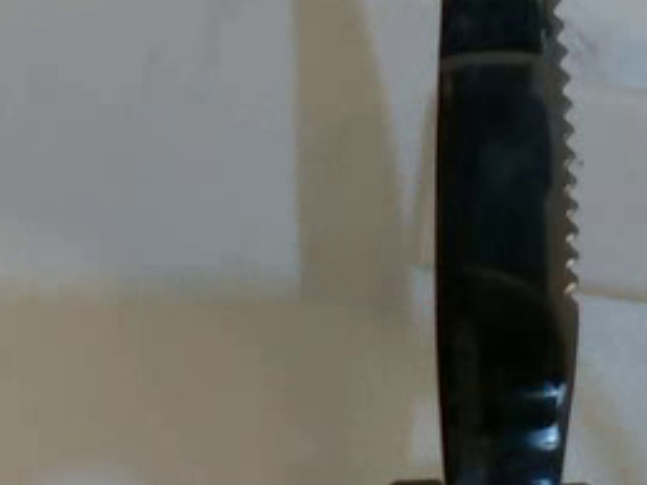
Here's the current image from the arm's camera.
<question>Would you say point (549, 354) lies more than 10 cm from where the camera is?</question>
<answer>yes</answer>
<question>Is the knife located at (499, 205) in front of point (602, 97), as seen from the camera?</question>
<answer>yes</answer>
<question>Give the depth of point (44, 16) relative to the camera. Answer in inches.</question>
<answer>Depth: 10.3 in.</answer>
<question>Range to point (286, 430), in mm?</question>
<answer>258 mm from the camera.</answer>
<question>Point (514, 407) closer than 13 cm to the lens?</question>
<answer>no</answer>
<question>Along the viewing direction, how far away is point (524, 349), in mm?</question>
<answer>172 mm.</answer>
